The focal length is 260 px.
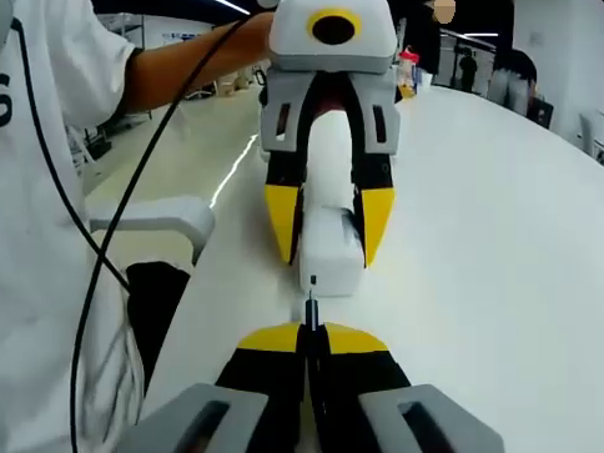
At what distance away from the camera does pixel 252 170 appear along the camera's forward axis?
0.984ft

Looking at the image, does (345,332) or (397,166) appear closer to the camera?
(345,332)

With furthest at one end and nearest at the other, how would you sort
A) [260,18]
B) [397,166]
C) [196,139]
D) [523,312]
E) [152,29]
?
[152,29]
[196,139]
[397,166]
[260,18]
[523,312]

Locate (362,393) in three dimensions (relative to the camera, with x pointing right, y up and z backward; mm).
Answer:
(17, -49, -64)

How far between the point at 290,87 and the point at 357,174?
0.249 ft

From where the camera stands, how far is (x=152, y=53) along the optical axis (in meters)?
0.221

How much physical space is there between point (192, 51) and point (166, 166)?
2.174m

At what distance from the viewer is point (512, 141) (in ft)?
1.578

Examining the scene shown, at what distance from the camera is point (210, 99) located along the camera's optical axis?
4605 mm

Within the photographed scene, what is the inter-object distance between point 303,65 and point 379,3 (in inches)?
2.64

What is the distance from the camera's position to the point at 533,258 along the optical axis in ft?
0.557

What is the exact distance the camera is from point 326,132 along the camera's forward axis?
41.7cm

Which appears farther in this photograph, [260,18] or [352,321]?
[260,18]

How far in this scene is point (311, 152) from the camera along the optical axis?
343 millimetres

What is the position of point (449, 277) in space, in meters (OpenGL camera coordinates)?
(0.105, -0.038, -0.165)

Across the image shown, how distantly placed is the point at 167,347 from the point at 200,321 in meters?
0.026

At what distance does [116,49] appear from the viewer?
0.190 metres
